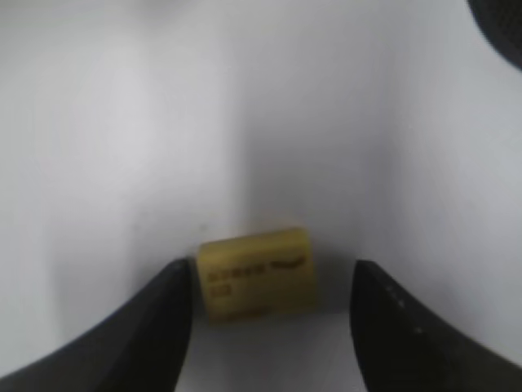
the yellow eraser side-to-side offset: 4 mm to the left.
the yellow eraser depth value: 116 mm.
